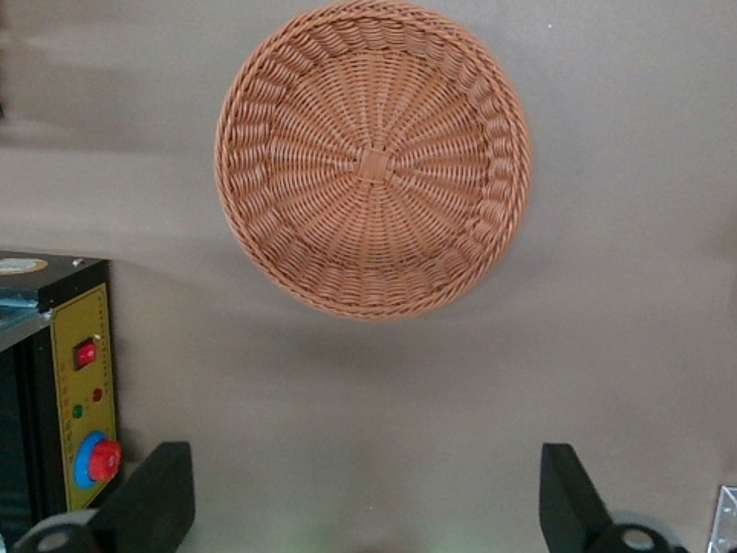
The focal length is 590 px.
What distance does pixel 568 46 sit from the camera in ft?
1.789

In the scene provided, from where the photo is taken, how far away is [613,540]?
10.3 centimetres

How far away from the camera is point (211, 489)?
0.726m

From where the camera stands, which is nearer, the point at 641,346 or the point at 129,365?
the point at 641,346

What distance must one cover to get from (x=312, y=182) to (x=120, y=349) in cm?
29.8

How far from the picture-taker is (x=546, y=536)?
0.453 ft

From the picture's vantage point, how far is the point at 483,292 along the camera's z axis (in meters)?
0.620

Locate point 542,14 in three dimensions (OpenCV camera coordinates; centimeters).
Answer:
(16.4, -24.7, 54.1)

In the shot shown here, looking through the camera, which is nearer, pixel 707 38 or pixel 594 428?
pixel 707 38

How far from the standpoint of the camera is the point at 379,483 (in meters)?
0.697

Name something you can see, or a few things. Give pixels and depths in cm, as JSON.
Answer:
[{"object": "reddish-brown wicker basket", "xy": [372, 155], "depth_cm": 58.3}]

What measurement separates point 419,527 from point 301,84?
1.698ft

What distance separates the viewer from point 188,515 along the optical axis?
5.99 inches

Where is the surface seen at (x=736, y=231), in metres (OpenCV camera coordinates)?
(0.373, -0.046, 0.571)

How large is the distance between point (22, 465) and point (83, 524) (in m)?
0.561

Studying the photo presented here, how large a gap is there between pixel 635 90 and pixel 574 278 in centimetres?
19.5

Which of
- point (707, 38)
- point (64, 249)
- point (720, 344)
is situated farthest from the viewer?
point (64, 249)

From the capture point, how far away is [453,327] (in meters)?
0.635
